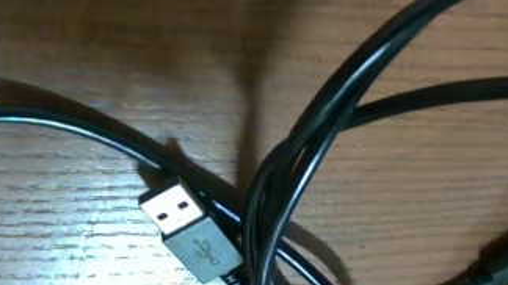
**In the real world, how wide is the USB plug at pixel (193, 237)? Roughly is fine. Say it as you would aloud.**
fourteen millimetres

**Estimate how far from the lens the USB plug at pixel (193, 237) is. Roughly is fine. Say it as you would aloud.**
one hundred thirty-five millimetres

